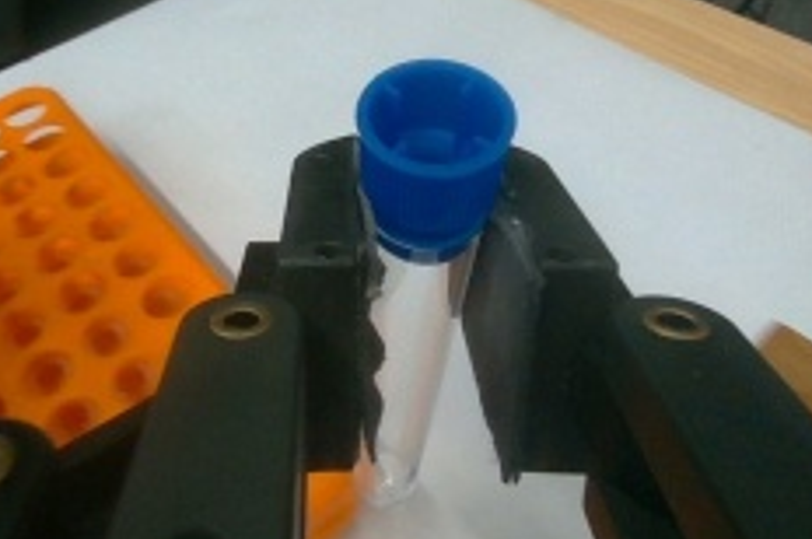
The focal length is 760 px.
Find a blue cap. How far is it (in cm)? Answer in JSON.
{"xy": [435, 110], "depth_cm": 7.1}
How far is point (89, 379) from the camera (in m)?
0.236
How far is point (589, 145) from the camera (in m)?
0.360
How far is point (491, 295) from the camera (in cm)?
8.5
